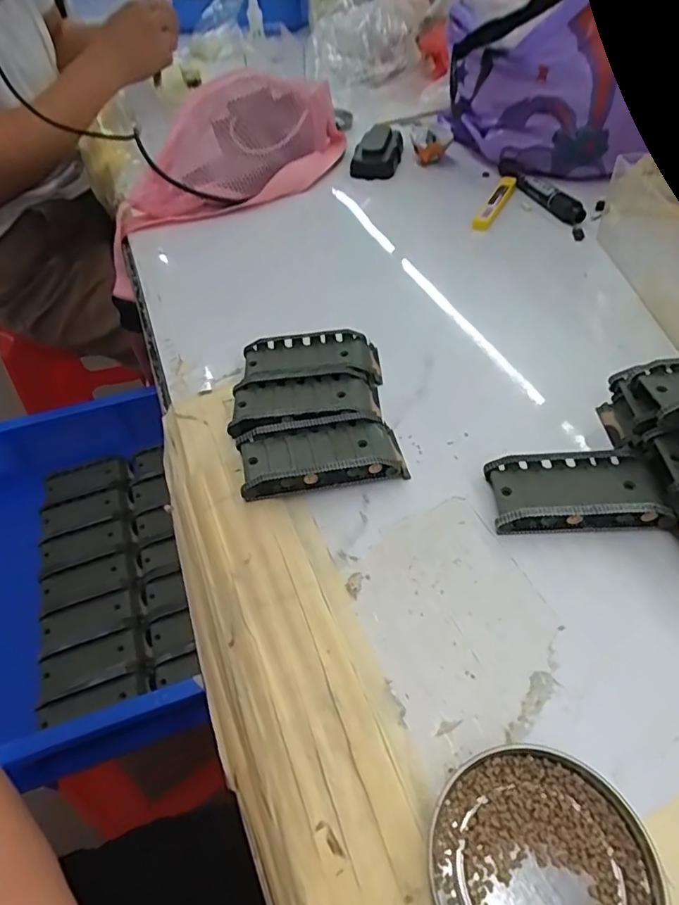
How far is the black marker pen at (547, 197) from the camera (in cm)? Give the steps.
Edge pixels: (516, 178), (585, 218)
Physical size parallel to the image plane ≈ 7.9 cm
Apparent size = √((585 − 516)² + (218 − 178)²) = 80 px
Focal length ≈ 550 px
Distance = focal length × physical size / apparent size = 550 × 7.9 / 80 = 54.3 cm
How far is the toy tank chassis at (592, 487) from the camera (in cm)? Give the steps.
Edge pixels: (492, 495), (662, 488)
Physical size parallel to the image plane ≈ 9.4 cm
Apparent size = √((662 − 492)² + (495 − 488)²) = 170 px
Distance = focal length × physical size / apparent size = 550 × 9.4 / 170 = 30.4 cm
